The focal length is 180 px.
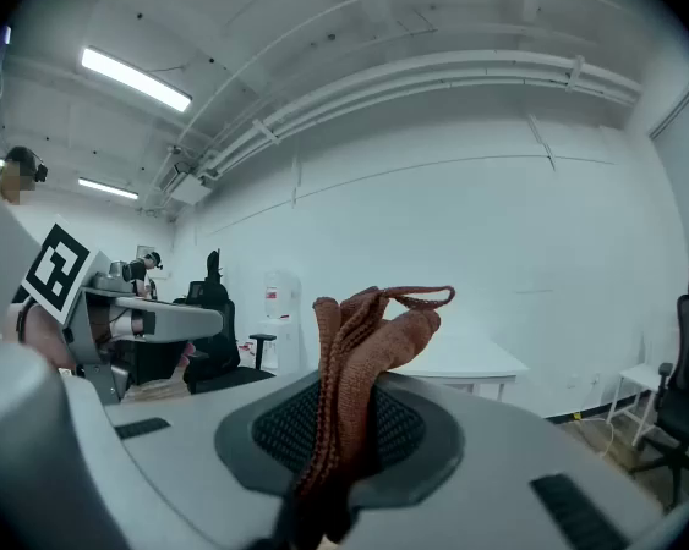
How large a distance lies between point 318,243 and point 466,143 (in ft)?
5.43

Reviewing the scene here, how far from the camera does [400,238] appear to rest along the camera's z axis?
143.4 cm

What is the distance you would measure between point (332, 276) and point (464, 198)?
1289 mm

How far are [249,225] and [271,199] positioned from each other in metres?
0.48

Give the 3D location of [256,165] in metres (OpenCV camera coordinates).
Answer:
(-1.348, -1.675, 2.458)

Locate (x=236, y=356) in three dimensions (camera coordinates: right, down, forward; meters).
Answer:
(-0.895, 0.669, 1.338)

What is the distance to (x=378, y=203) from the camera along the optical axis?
1.55 metres

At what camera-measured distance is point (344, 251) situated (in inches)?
64.64

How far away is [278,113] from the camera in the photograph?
147.9 centimetres

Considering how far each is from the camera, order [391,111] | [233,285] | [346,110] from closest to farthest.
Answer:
1. [346,110]
2. [391,111]
3. [233,285]

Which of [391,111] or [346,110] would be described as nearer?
[346,110]

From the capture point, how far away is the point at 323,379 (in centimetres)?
8.4

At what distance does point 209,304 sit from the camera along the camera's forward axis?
1.26 meters

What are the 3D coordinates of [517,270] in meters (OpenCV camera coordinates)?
(1.226, -0.037, 1.026)

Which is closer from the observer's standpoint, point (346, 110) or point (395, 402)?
point (395, 402)

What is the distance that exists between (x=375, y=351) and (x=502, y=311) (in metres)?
1.47

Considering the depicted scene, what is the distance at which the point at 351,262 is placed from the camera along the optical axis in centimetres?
159.8

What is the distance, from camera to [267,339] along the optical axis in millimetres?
1316

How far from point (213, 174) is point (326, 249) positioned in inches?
88.69

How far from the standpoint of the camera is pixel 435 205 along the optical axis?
4.383ft

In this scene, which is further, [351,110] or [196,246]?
[196,246]

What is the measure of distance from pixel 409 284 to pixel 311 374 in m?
1.38

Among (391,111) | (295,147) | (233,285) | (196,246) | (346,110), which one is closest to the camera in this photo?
(346,110)
